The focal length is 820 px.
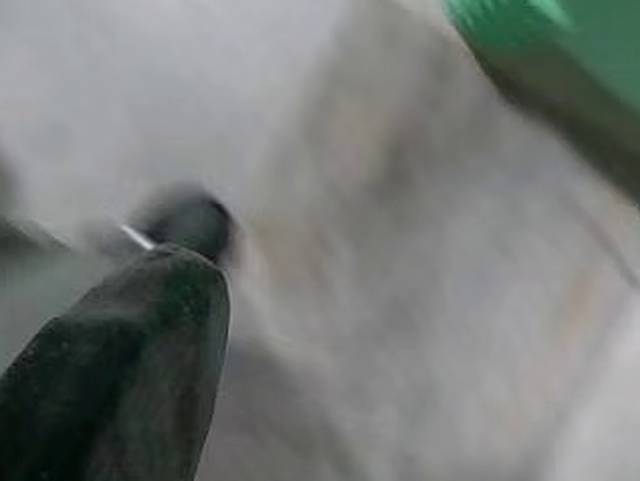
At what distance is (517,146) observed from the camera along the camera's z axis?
61.6 cm

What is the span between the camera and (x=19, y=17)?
0.607 metres

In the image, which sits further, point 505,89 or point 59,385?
point 505,89

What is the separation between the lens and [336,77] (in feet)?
2.005

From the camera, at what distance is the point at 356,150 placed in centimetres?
61.7

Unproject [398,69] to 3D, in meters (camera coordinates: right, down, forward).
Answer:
(0.059, -0.127, 0.610)

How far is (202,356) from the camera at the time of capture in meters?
0.099

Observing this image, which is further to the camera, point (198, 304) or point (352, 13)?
point (352, 13)

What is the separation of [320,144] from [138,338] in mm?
546

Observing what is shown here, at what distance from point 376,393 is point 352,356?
3.5 cm

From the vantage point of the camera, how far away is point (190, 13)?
607mm

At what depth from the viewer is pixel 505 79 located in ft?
2.000

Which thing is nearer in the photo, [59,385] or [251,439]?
[59,385]

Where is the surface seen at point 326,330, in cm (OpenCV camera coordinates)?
(0.6, 6.8, 63.4)

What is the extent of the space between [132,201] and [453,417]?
11.54 inches

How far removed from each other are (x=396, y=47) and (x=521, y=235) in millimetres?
171

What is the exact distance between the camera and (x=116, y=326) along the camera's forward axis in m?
0.079

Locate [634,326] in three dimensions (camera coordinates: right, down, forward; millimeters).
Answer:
(252, 69, 638)

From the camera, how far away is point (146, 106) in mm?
615

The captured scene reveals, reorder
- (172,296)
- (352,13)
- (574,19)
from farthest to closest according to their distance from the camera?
(352,13)
(574,19)
(172,296)

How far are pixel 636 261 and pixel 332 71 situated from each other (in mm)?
280

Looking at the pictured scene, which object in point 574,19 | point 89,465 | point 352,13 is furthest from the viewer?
point 352,13

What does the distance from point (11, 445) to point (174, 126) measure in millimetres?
567
